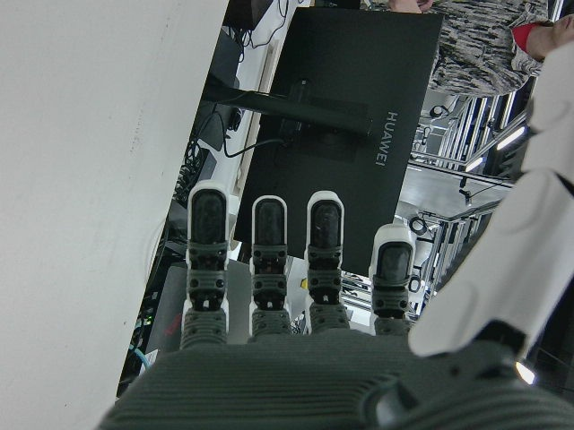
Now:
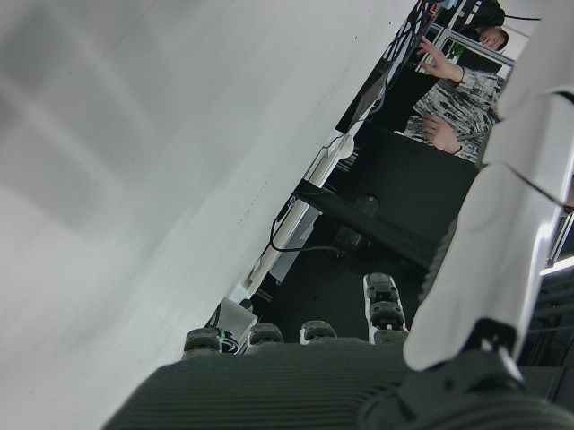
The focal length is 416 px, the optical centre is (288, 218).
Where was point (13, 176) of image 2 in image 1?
out of view
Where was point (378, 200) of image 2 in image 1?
[310, 81]
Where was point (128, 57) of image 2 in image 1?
out of view
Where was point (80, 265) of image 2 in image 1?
out of view
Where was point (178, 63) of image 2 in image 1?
out of view
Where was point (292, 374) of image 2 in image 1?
on the gripper
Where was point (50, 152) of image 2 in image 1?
out of view
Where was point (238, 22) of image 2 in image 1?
out of view
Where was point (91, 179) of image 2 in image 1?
out of view
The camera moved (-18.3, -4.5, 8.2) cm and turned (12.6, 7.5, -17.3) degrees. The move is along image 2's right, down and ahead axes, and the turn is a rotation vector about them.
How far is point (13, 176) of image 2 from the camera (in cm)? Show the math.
Same point in image 1: out of view, so can't triangulate
Depth ~ 14.9 cm
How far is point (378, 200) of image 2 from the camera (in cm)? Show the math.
Same point in image 1: (310, 81)
Lens distortion: small
With the camera's turn undone = (310, 81) rotated by (-12.6, -7.5, 17.3) degrees = (281, 180)
Parallax in x = 281 - 378 = -97 px
Pixels from centre = 281 - 288 = -7 px
Depth = (focal length * move right - pixels from centre * move ahead) / parallax = (416 * (-18.3) - (-7) * 8.2) / (-97) = (-7612.8 - (-57.4)) / (-97) = -7555.4 / (-97) = 77.9 cm
